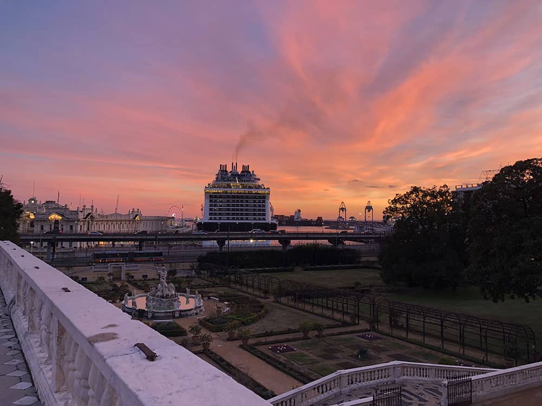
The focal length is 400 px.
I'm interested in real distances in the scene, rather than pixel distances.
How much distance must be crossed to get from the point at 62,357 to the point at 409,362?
15420 millimetres

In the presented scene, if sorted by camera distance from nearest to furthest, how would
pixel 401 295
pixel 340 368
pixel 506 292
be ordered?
pixel 340 368
pixel 506 292
pixel 401 295

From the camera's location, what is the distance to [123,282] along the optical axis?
48469 mm

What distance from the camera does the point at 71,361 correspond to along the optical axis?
4.22 metres

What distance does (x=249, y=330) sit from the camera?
26.8 meters

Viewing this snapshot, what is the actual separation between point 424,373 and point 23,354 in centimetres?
1546

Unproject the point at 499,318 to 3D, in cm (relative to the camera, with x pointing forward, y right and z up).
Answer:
(3030, 1722, -866)

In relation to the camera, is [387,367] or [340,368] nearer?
[387,367]

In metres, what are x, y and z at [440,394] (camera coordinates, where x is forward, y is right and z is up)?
(15.22, 6.40, -7.26)

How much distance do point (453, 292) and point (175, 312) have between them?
2918 cm

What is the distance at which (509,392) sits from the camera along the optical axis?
1466 centimetres

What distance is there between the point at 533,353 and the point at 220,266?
40.2 m

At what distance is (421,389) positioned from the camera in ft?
52.3

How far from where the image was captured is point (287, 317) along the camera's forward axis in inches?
1249

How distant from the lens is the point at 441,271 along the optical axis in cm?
3991

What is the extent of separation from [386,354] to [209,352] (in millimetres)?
9699

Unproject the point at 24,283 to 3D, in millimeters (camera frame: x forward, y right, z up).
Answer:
(7879, -4828, -1574)

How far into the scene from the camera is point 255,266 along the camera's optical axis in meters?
63.9

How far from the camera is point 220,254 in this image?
62.9 m

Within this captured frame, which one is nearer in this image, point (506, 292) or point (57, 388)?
point (57, 388)

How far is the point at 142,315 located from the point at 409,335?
19756mm

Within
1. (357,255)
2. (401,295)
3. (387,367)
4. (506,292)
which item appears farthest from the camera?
(357,255)

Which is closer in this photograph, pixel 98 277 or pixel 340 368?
pixel 340 368
